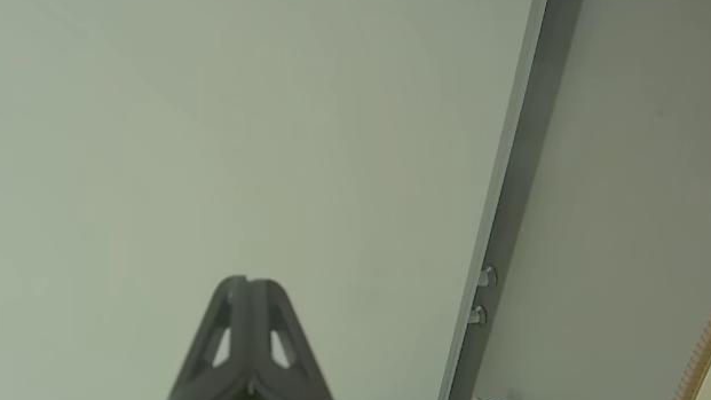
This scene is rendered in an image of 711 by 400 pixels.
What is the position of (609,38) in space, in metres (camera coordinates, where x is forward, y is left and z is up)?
(0.773, -0.300, 0.193)

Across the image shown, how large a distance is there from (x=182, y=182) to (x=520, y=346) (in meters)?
0.612

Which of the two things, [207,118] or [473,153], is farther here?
[473,153]

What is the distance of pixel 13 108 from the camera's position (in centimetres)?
66.5

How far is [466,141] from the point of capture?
0.860 m

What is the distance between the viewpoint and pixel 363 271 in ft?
3.027

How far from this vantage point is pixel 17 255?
751mm

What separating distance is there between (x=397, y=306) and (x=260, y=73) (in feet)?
1.514

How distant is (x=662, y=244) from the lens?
699mm

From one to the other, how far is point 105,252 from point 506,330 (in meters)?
0.685

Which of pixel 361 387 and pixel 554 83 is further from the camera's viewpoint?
pixel 361 387

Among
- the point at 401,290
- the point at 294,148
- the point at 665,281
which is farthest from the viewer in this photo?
the point at 401,290

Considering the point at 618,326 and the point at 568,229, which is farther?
the point at 568,229

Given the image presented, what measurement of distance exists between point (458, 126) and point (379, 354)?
16.85 inches

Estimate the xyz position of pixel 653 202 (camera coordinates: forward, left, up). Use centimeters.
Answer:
(71.1, -32.7, -0.5)

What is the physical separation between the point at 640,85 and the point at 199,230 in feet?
1.904

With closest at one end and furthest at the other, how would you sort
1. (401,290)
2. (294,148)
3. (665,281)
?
(665,281), (294,148), (401,290)

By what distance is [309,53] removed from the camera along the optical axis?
74.2 cm

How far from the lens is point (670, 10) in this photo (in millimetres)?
682

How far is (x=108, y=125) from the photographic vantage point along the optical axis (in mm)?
710

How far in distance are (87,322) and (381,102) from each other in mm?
568

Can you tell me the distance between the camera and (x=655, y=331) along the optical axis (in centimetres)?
71.0

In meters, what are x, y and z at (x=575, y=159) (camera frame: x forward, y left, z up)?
(0.838, -0.288, 0.051)
